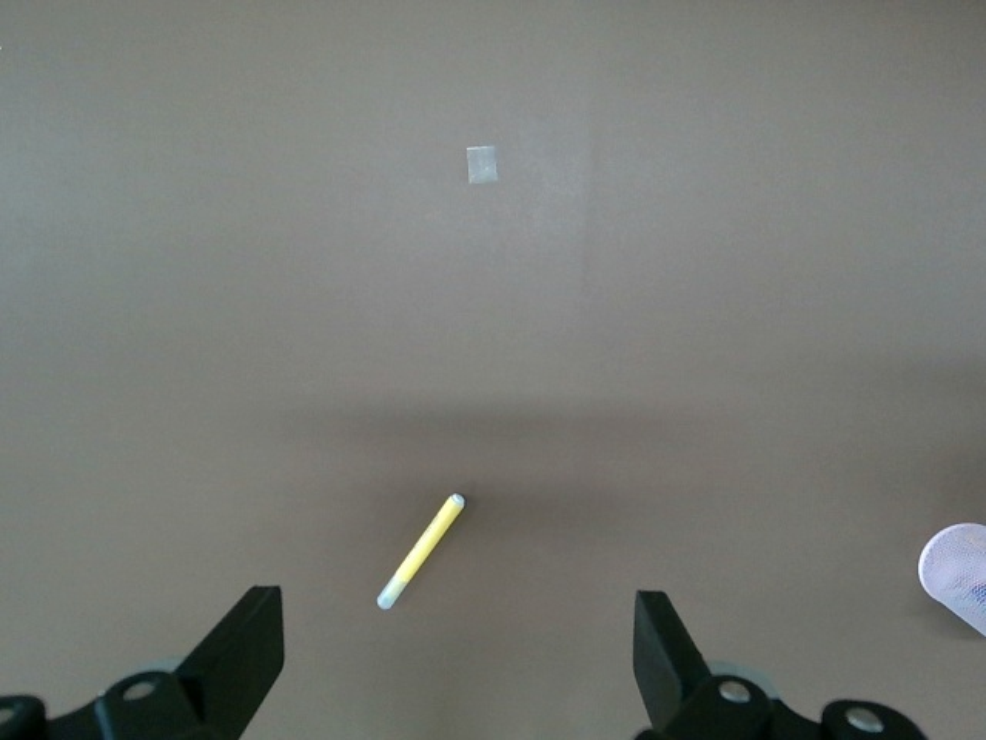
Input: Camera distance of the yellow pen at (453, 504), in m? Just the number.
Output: 0.546
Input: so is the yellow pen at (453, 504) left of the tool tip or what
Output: Yes.
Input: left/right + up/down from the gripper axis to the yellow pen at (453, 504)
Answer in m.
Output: left 0.031, down 0.088
